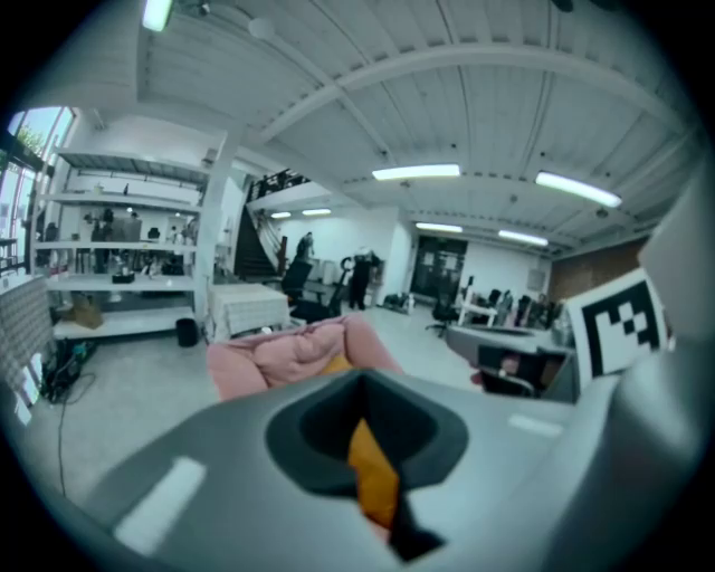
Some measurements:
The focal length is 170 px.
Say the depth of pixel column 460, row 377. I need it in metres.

about 1.70 m

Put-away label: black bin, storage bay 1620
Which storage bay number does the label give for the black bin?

The label says the black bin goes in storage bay 1620.

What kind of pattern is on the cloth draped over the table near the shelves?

Checkered

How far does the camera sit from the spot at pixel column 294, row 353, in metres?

about 0.46 m

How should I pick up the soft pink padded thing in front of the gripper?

Grip a fold gently, then lift slowly.

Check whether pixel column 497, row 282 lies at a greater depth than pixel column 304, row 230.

nope

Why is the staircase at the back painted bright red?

It isn't red; the staircase is dark.

